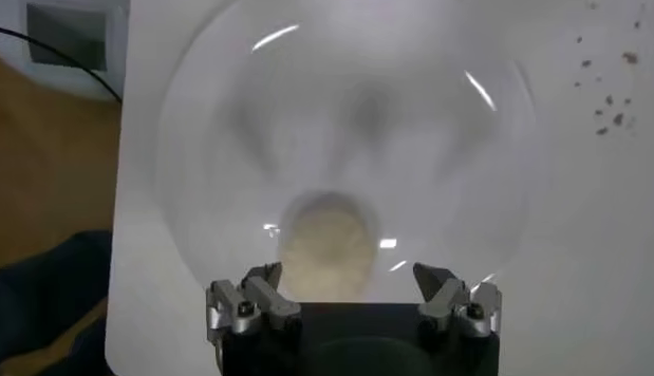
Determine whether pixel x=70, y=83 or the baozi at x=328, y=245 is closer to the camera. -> baozi at x=328, y=245
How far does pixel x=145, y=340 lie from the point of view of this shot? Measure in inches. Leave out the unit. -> 12.5
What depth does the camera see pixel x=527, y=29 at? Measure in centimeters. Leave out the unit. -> 30.6
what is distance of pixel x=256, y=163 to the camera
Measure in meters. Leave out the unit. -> 0.302
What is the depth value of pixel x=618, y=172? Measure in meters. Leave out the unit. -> 0.321
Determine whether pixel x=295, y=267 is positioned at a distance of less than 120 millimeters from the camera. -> no
